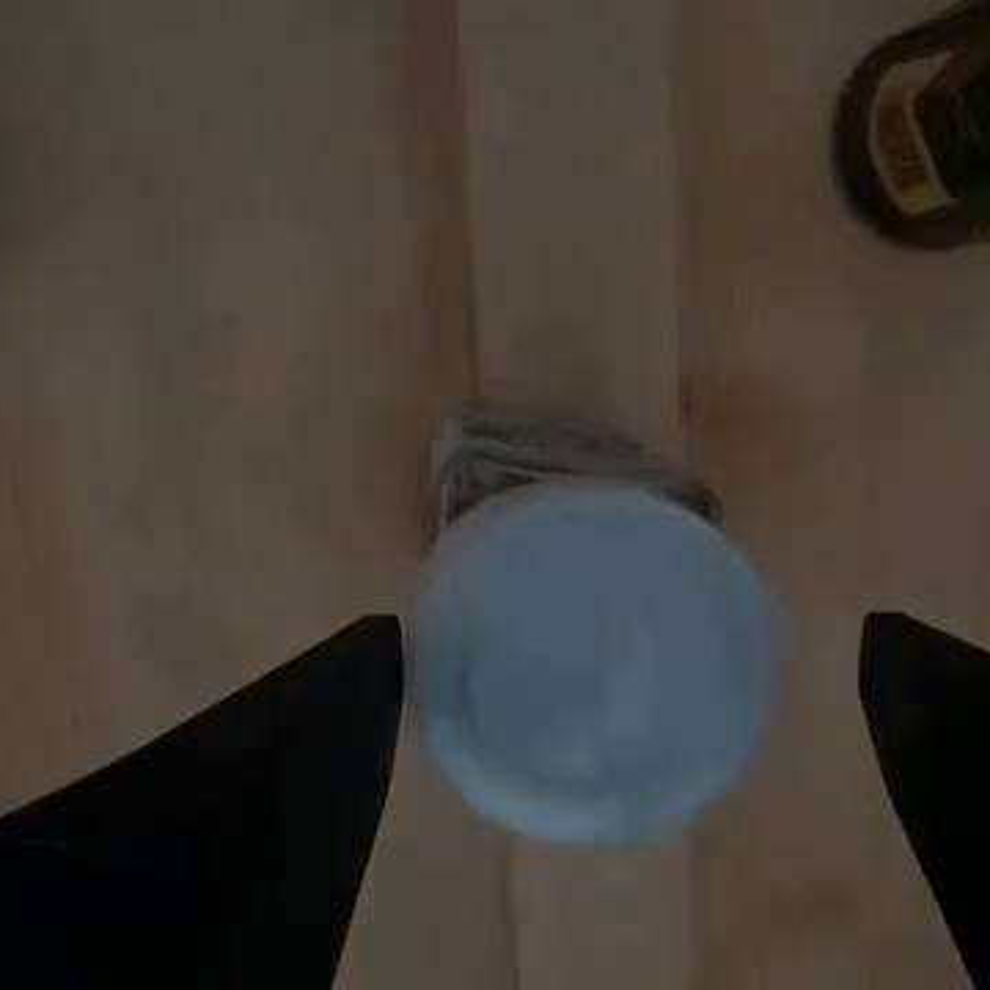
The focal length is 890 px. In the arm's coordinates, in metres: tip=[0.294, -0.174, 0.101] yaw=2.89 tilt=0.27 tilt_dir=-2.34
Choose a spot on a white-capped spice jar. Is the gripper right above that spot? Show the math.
White-capped spice jar: pixel (592, 664)
Where the gripper would land: (638, 657)
Error right in the image: about -0.006 m
Error up in the image: about -0.001 m
Image right, in the arm's axes = (cos(yaw), sin(yaw)) = (cos(2.89), sin(2.89)) = (-0.969, 0.249)
Image up, in the arm's axes = (-sin(yaw), cos(yaw)) = (-0.249, -0.969)
Move = error right * image right + error up * image up = -0.006 * (-0.969, 0.249) + (-0.001) * (-0.249, -0.969) = (0.006, -0.001) m
New position = tip + move = (0.294, -0.174) + (0.006, -0.001) = (0.300, -0.175) m
Length of the move = sqrt(0.006^2 + (-0.001)^2) = 0.006 m
Lined up (within 0.02 m)? 0.006 < 0.02, so yes
